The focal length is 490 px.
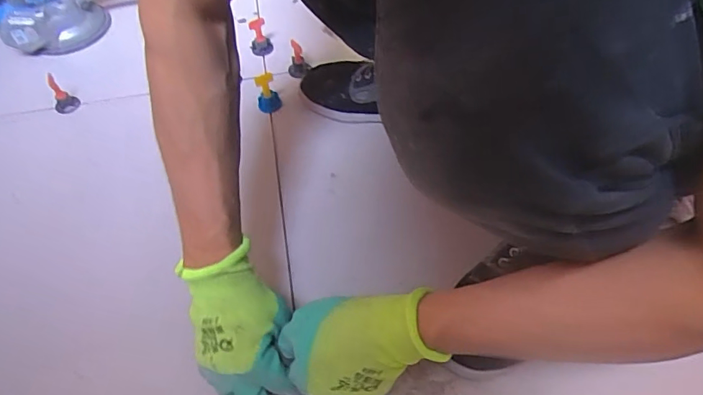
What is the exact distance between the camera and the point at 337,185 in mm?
618

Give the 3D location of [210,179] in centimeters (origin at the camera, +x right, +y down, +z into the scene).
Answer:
(-11.6, -1.5, 40.3)

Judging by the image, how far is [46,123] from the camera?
101.8 cm

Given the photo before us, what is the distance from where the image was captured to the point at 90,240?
1.048m

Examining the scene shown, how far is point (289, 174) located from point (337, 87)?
0.129 metres

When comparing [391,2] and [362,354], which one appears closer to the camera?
[391,2]

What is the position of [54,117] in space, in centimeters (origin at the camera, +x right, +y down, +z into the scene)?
(-62.7, -16.9, 103.9)

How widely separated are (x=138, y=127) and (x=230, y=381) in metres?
0.970

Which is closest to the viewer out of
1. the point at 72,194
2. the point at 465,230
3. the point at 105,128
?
the point at 465,230

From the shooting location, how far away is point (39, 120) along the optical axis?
1004 millimetres

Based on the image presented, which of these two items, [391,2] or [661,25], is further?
[391,2]

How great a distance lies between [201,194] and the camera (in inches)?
15.93

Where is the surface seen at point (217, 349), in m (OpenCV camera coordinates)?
(-0.112, 0.127, 0.412)

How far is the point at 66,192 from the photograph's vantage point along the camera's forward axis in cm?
103.7

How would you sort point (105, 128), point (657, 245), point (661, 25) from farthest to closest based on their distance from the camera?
point (105, 128)
point (657, 245)
point (661, 25)

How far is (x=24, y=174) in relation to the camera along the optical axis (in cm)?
95.2

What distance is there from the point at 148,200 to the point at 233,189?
85.9 cm

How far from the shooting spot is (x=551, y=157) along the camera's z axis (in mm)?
168

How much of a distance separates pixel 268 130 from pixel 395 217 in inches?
8.50

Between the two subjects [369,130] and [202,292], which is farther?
[369,130]

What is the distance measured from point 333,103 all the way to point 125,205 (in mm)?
721

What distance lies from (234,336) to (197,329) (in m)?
0.039

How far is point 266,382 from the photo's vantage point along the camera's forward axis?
1.356 ft
